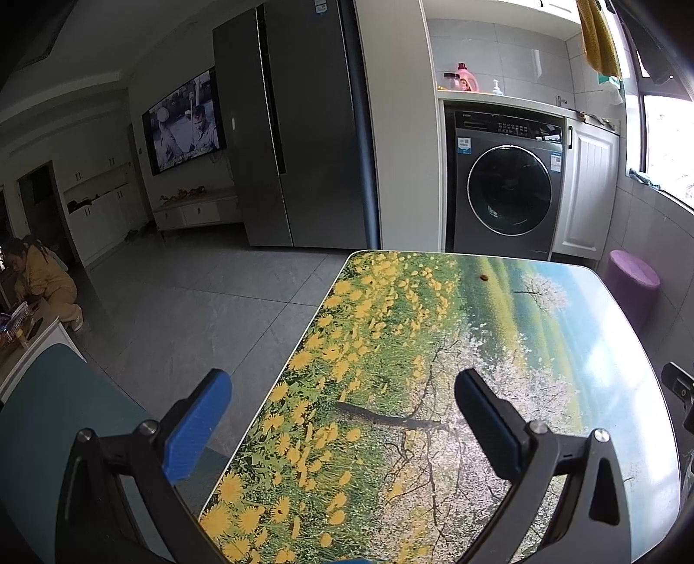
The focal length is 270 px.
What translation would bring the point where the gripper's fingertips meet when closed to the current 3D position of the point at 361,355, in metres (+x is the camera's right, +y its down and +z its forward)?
(0.023, 0.047, 0.207)

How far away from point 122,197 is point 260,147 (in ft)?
10.582

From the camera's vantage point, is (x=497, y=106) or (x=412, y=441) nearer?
(x=412, y=441)

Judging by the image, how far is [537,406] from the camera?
222 mm

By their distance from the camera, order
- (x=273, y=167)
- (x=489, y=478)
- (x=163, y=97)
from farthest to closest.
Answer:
(x=163, y=97) > (x=273, y=167) > (x=489, y=478)

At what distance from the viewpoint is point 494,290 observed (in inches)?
16.12

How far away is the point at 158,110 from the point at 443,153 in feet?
9.891

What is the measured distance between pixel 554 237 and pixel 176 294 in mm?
2370

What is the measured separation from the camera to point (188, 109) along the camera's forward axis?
71.91 inches

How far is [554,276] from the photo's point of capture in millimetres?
413

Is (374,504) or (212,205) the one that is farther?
(212,205)

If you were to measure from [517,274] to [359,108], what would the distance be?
43.59 inches

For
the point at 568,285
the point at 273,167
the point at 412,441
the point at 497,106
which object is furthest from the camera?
the point at 273,167

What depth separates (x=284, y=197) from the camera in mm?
1531

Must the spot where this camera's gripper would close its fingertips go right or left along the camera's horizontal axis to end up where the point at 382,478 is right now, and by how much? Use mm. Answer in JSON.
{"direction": "right", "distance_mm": 36}

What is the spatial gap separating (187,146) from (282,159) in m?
1.585

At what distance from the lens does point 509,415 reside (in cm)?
6.8

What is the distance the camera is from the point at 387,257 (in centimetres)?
55.0

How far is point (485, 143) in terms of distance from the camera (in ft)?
3.292

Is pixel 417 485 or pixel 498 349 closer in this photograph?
pixel 417 485

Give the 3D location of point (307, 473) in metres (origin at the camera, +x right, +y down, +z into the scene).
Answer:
(-0.034, 0.174, 0.212)

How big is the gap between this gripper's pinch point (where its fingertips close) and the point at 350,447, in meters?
0.157

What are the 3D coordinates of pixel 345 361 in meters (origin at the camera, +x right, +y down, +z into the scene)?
(0.003, 0.088, 0.331)

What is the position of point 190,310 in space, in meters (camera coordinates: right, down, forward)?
(-0.883, 0.105, 1.358)

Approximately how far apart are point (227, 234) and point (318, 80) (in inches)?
67.01

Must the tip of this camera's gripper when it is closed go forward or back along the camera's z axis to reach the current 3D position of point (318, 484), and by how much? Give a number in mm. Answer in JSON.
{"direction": "forward", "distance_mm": 71}

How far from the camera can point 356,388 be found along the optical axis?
29.5 centimetres
